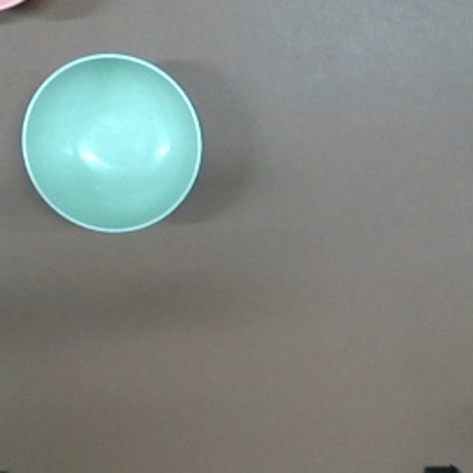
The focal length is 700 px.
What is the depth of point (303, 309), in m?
0.622
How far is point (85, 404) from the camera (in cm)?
62.6
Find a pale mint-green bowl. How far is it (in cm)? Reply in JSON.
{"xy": [110, 137], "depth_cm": 57.3}
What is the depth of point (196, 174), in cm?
54.2
